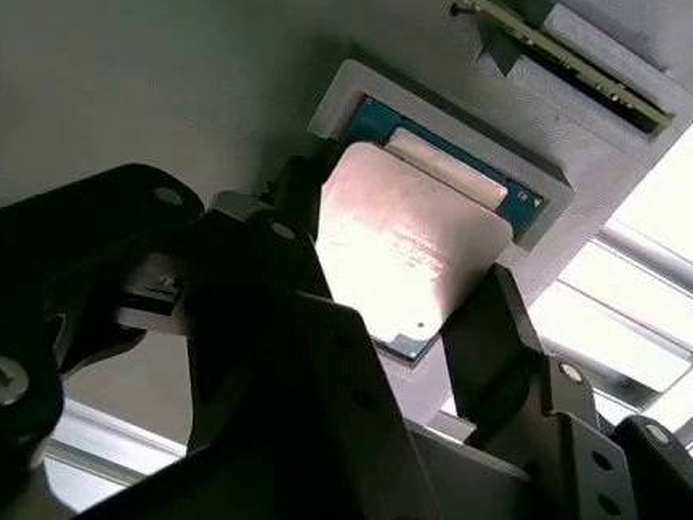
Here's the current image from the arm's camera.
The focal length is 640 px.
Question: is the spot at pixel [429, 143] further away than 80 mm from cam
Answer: Yes

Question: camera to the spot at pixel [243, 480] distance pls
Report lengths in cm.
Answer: It's roughly 7 cm from the lens.

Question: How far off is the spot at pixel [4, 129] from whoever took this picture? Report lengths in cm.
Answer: Roughly 15 cm.

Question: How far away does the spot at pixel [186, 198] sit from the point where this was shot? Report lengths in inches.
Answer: Looks like 4 in.

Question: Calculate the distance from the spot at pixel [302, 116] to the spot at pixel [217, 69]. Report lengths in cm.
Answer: Approximately 2 cm.

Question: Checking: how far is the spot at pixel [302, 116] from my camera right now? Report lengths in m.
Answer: 0.15 m, roughly.

